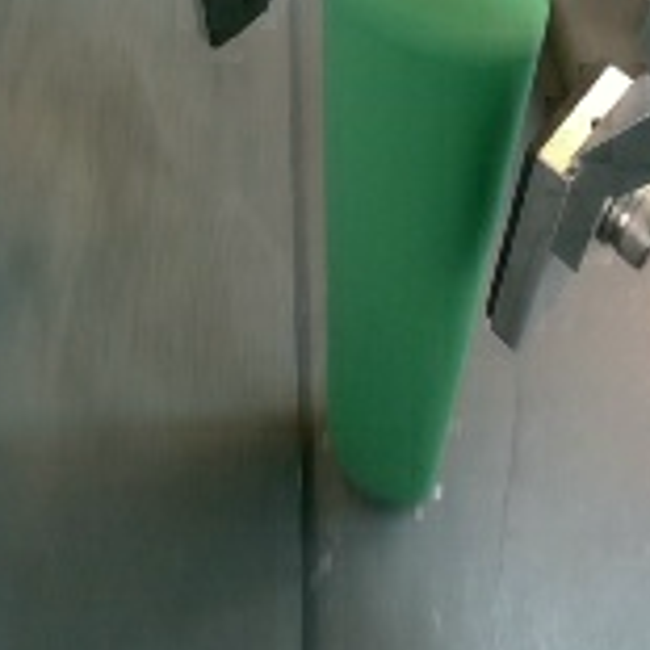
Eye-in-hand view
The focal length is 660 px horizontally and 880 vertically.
please estimate depth for the surface at (392, 157) 12.4 cm
Tell me which of the surface at (417, 442) and the surface at (459, 480) is more distant from the lens. the surface at (459, 480)
which is deeper the surface at (551, 153) or the surface at (308, 39) the surface at (308, 39)
Distance of the surface at (195, 44) from camera < 62 cm? Answer yes or no. yes
Could you work out the distance between the surface at (643, 358) and the surface at (459, 480)? 8.4 cm
Tell me if the surface at (643, 358) is nearer to the camera than 10 cm. Answer yes or no. no
How long would a straight line from the surface at (308, 39) to the surface at (417, 442) be? 19.3 cm
